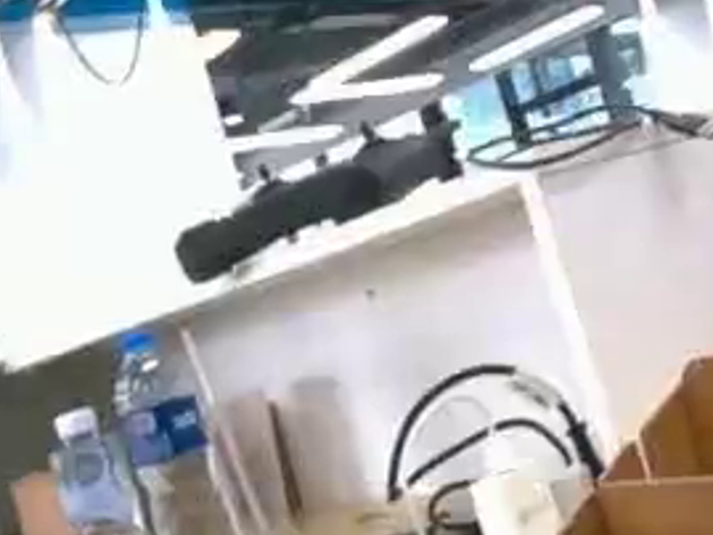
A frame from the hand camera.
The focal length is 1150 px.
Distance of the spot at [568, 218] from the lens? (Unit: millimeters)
From the lens, the spot at [568, 218] is about 638mm away.

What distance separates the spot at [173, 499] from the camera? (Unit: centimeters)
The spot at [173, 499] sits 99.9cm from the camera.

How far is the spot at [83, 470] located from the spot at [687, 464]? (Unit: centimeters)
The 3D distance between the spot at [83, 470] and the spot at [687, 464] comes to 71.0cm.

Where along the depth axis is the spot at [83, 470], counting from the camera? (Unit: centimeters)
In this image, the depth of the spot at [83, 470] is roughly 103.2cm.

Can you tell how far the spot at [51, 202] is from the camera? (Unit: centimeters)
The distance from the camera to the spot at [51, 202] is 425.3cm.

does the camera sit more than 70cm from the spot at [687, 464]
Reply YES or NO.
NO

